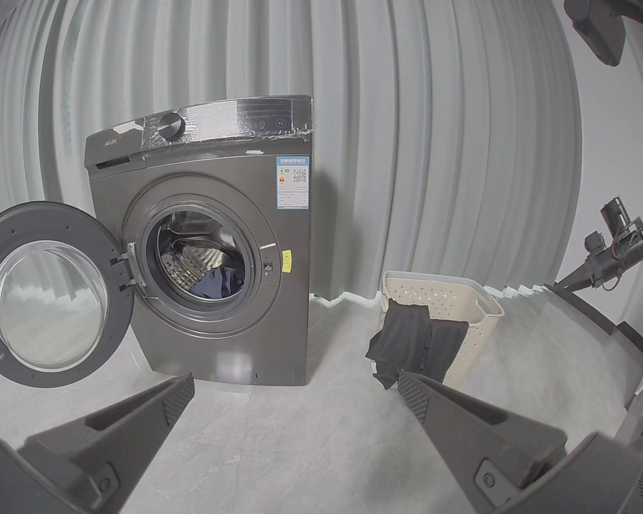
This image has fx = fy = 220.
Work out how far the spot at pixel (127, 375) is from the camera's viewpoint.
about 22.9 in

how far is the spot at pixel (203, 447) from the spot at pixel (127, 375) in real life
about 18.3 in

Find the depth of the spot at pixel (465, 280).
about 30.4 in

